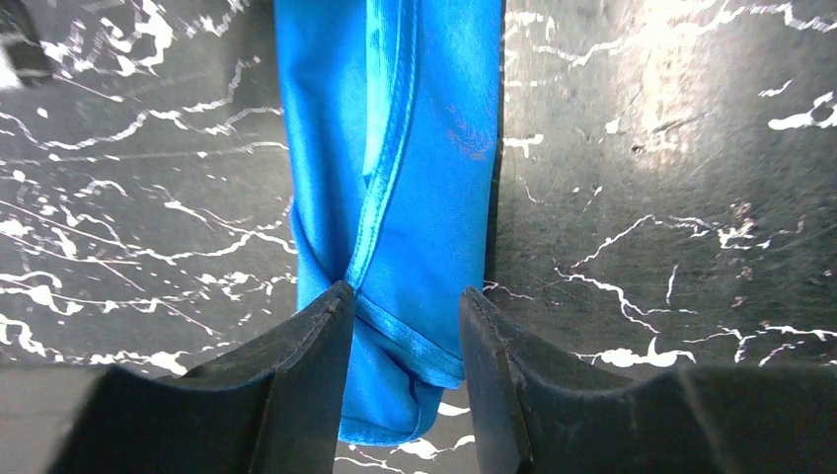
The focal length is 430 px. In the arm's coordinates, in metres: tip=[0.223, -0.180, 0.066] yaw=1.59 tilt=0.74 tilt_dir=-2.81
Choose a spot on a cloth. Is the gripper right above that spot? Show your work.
Cloth: at (391, 63)
Where the gripper would land: (422, 273)
Offset right in the picture ≈ -0.011 m
Offset up in the picture ≈ 0.080 m
Picture right, in the arm's axes = (cos(yaw), sin(yaw)) = (cos(1.59), sin(1.59)) = (-0.019, 1.000)
Picture up, in the arm's axes = (-sin(yaw), cos(yaw)) = (-1.000, -0.019)
Move = offset right × picture right + offset up × picture up = -0.011 × (-0.019, 1.000) + 0.080 × (-1.000, -0.019) = (-0.080, -0.013) m
New position = tip + move = (0.223, -0.180) + (-0.080, -0.013) = (0.143, -0.193) m
Distance to move = √((-0.080)² + (-0.013)²) = 0.081 m
Lined up (within 0.02 m)? 0.081 ≥ 0.02, so no
